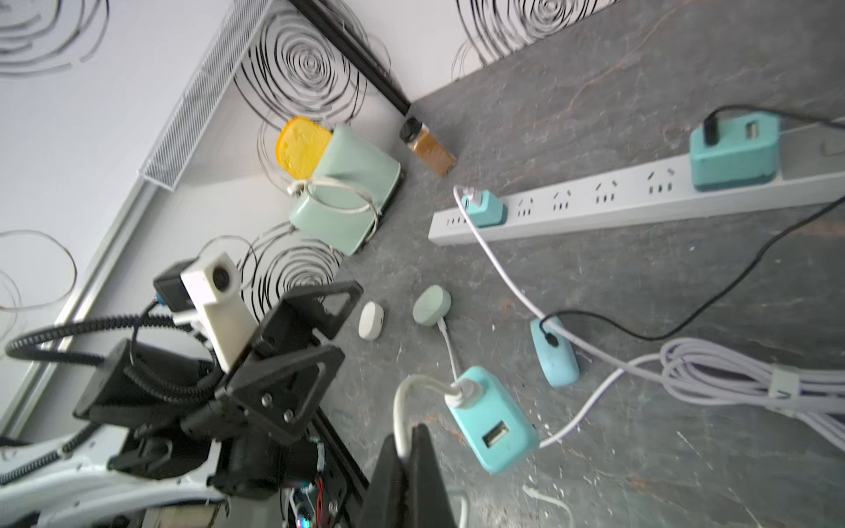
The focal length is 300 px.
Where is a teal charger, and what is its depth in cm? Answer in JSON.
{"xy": [485, 210], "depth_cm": 37.7}
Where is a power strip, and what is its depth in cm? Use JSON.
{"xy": [647, 193], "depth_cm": 29.0}
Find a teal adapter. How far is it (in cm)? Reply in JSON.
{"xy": [732, 160], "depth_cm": 21.6}
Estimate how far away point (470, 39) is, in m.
0.65
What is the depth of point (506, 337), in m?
0.35
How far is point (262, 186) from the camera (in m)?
0.68
